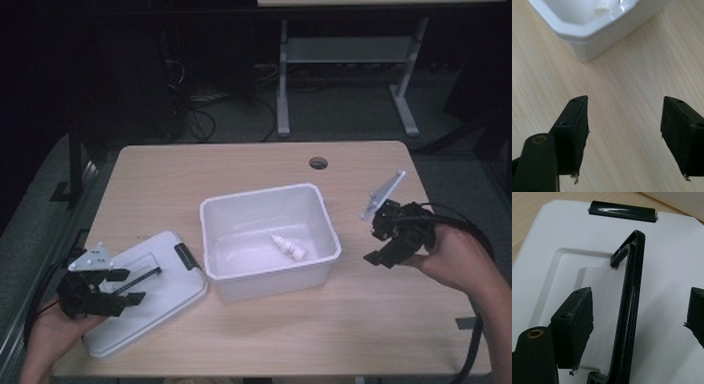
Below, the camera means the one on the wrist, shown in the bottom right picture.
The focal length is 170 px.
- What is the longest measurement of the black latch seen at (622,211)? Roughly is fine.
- 67 millimeters
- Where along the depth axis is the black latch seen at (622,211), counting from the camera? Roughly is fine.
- 176 millimeters
